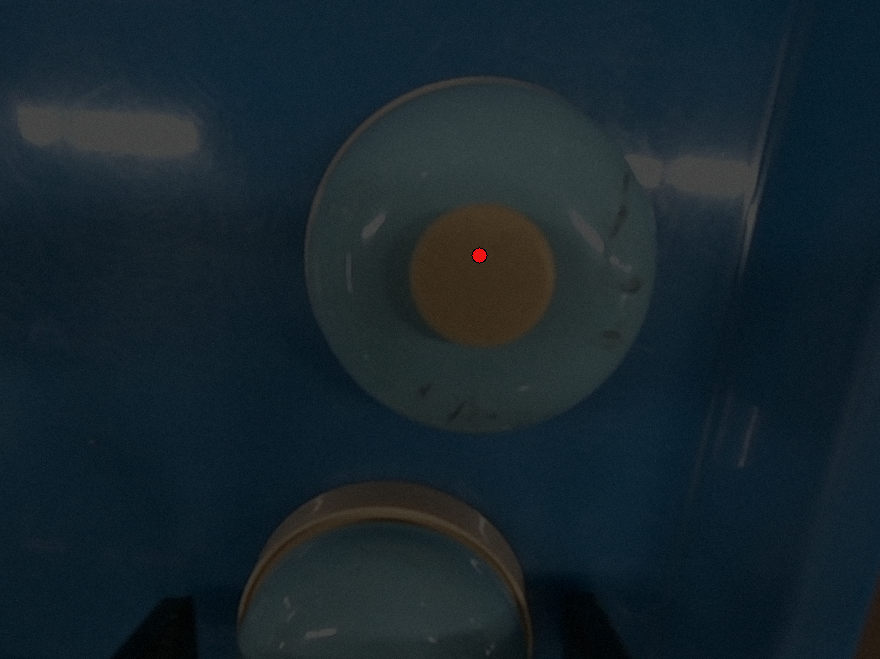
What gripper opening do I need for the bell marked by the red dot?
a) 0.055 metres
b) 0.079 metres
a) 0.055 metres
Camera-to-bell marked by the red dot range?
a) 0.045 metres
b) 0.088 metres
b) 0.088 metres
